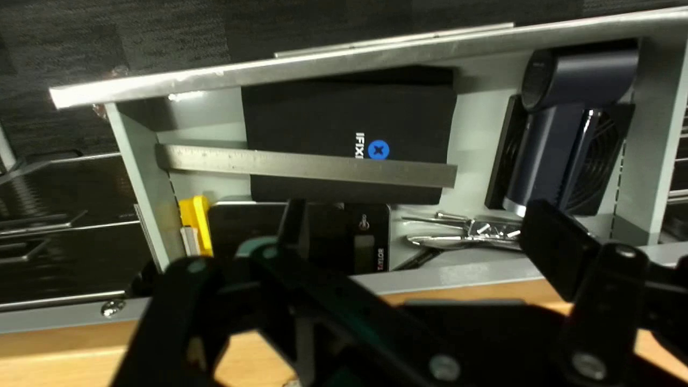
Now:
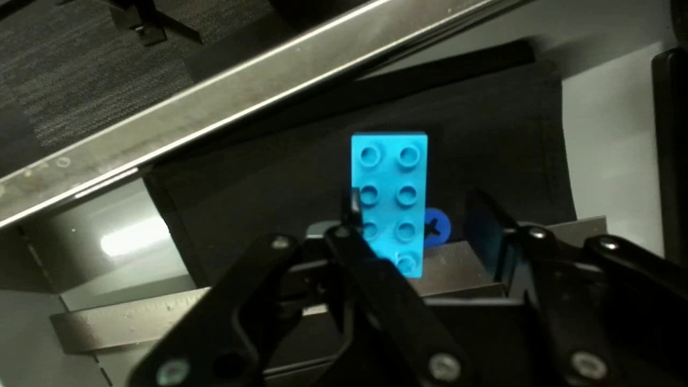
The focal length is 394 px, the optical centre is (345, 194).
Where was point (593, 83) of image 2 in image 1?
[476, 99]
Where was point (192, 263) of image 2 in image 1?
[251, 137]
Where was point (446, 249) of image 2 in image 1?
[383, 162]
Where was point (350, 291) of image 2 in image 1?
on the gripper
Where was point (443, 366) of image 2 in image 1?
on the gripper
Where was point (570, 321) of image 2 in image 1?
on the gripper
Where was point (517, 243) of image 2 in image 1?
on the gripper
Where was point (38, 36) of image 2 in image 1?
out of view
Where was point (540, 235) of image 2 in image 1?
on the gripper
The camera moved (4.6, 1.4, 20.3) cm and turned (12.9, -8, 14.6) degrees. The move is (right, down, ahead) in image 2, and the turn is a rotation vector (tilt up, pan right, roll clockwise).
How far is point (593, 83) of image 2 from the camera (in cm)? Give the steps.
In image 1: (476, 99)
Lens distortion: small
With the camera's turn undone = (476, 99) rotated by (-12.9, 8, -14.6) degrees = (516, 149)
Shift in x = 516 - 593 = -77 px
Pixels from centre = 516 - 345 = 171 px
Depth = (focal length · move right - pixels from centre · move ahead) / shift = (394 · 4.6 - 171 · 20.3) / (-77) = (1812.4 - 3471.3) / (-77) = -1658.9 / (-77) = 21.5 cm
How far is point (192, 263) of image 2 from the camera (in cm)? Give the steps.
In image 1: (251, 137)
Lens distortion: small
With the camera's turn undone = (251, 137) rotated by (-12.9, 8, -14.6) degrees = (308, 244)
Shift in x = 308 - 192 = 116 px
Pixels from centre = 308 - 345 = -37 px
Depth = (focal length · move right - pixels from centre · move ahead) / shift = (394 · 4.6 - (-37) · 20.3) / 116 = (1812.4 - (-751.1)) / 116 = 2563.5 / 116 = 22.1 cm
